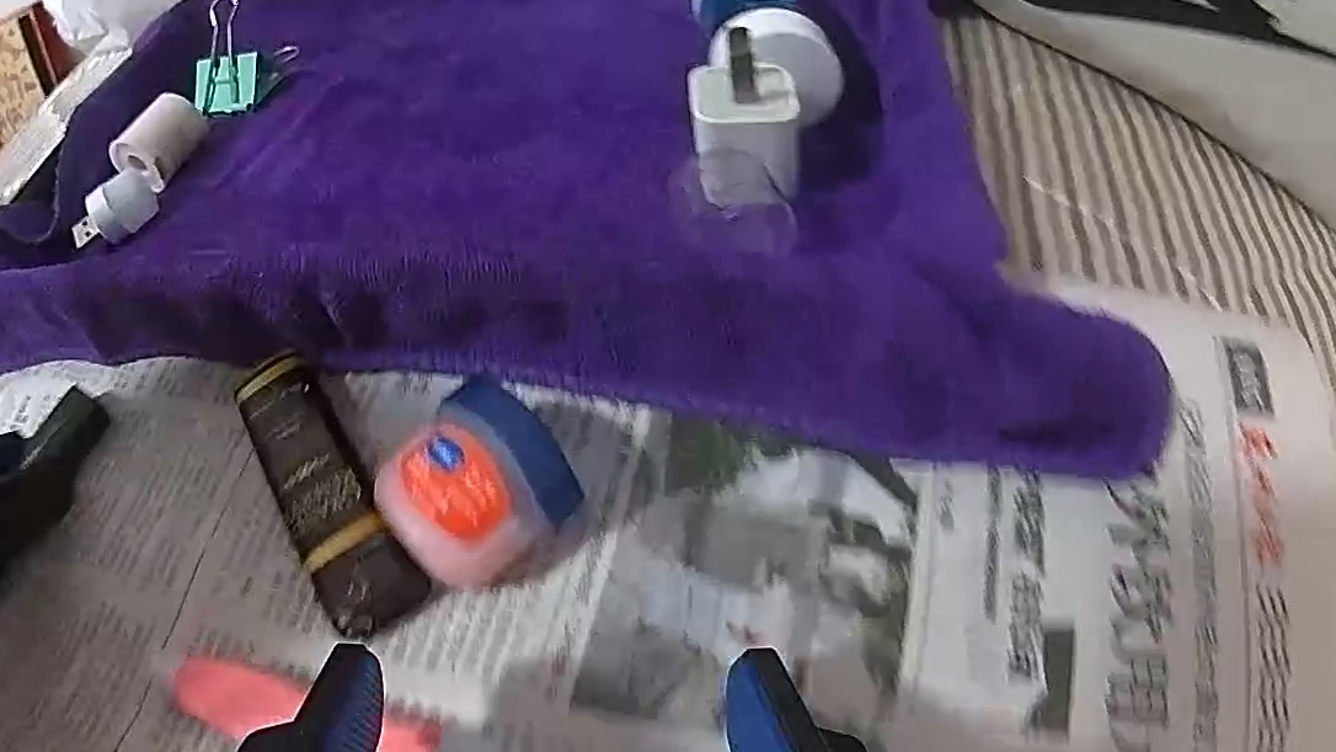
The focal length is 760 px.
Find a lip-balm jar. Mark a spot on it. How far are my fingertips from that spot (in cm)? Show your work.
Where the fingertips would meet: at (562, 679), depth: about 12.9 cm
Lip-balm jar: at (481, 484), depth: about 14.4 cm
Ahead = object depth - fingertip depth = 14.4 - 12.9 = 1.5 cm
Right of the fingertips: about -1.5 cm
Down from the fingertips: about -3.4 cm
Total distance = sqrt(ahead^2 + right^2 + down^2) = sqrt(1.5^2 + (-1.5)^2 + (-3.4)^2) = 4.0 cm
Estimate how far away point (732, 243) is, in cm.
17.2
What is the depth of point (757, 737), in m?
0.095
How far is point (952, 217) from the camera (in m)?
0.130
